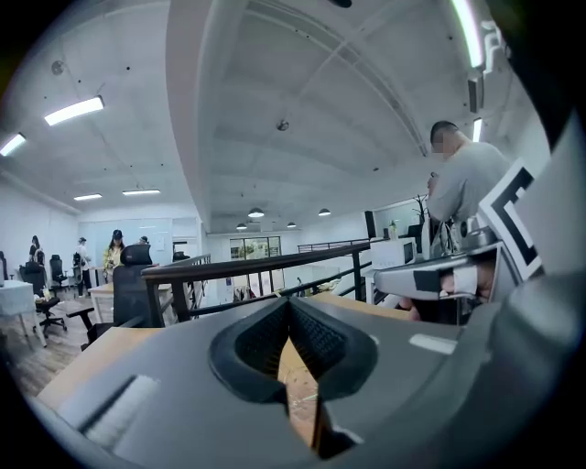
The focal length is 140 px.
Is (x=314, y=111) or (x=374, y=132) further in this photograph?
(x=374, y=132)

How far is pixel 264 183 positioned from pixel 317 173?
2.02 m

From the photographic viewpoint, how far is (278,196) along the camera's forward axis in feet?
20.53

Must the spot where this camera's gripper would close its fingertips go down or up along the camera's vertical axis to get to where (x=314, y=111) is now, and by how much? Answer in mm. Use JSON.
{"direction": "up", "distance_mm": 2514}

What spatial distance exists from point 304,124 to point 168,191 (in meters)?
4.82

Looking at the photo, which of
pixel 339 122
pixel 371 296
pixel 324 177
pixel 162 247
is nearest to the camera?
pixel 371 296

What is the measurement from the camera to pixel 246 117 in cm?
222.6

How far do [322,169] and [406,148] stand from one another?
293.9 cm

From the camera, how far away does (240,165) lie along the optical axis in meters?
3.81

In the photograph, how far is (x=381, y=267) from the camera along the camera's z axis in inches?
42.29

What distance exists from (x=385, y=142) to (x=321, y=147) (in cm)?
192.6

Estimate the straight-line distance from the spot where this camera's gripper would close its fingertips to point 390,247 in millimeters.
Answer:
1226

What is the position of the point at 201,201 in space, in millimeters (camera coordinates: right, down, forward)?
(-1909, -669, 2651)

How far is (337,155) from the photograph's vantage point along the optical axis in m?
3.81

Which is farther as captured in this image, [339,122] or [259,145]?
[259,145]

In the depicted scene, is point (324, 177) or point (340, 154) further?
point (324, 177)

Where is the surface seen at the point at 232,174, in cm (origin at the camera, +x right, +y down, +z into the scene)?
(-194.1, -195.0, 420.6)

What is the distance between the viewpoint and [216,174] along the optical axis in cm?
401.3

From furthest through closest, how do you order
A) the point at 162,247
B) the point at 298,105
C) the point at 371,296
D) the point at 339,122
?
the point at 162,247
the point at 339,122
the point at 298,105
the point at 371,296

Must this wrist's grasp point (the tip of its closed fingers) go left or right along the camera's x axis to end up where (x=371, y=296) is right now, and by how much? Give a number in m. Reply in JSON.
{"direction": "right", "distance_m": 0.691}

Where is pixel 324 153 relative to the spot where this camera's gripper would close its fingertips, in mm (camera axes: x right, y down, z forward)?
(1006, -2414, 3595)

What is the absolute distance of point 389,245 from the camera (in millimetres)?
1015

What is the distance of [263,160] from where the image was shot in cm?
376.5

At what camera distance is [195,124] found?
34.95 inches

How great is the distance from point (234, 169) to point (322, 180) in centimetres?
339.1

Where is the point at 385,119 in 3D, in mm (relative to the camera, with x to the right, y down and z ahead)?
(2183, -2621, 2270)

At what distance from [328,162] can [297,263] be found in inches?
169.59
